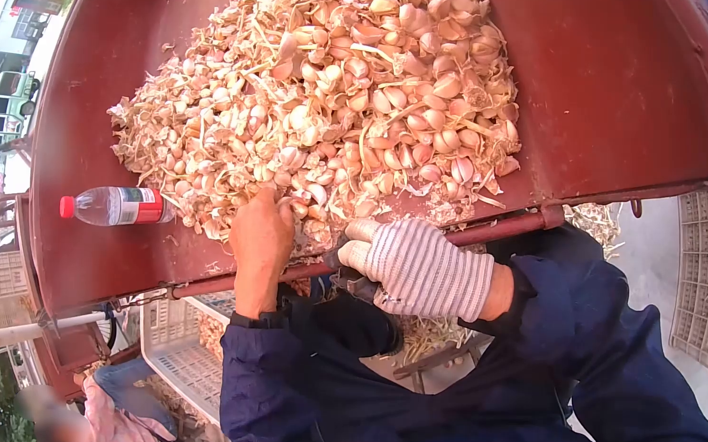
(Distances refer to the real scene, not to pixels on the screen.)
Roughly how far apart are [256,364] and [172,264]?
0.345 m

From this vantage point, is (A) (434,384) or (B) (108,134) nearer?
(B) (108,134)

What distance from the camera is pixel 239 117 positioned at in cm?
37.1

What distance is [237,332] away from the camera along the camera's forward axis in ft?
0.827

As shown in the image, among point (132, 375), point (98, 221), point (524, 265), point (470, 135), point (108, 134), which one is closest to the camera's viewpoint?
point (524, 265)

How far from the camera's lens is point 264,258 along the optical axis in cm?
28.7

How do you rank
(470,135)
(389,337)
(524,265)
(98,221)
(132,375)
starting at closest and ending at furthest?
(524,265) < (470,135) < (98,221) < (389,337) < (132,375)

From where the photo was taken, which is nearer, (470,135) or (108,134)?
(470,135)

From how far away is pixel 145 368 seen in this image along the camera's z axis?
2.848ft

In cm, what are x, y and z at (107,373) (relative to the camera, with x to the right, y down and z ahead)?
(-93.9, 57.8, 70.3)

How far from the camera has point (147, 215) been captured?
0.404 m

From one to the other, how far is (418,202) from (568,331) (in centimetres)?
21.1

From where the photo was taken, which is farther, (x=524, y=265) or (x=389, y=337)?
(x=389, y=337)

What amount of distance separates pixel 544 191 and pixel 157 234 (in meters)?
0.614

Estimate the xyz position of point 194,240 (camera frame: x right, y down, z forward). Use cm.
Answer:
(-27.5, 3.2, 45.2)

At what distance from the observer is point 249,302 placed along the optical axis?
0.270 meters

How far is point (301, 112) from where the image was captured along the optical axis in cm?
31.9

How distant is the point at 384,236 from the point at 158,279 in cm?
45.9

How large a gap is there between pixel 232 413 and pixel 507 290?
289 millimetres

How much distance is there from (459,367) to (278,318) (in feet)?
1.983

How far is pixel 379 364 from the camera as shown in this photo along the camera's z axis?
0.752 meters

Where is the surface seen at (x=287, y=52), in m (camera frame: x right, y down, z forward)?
(-0.072, -0.195, 0.291)

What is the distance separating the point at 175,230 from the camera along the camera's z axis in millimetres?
469
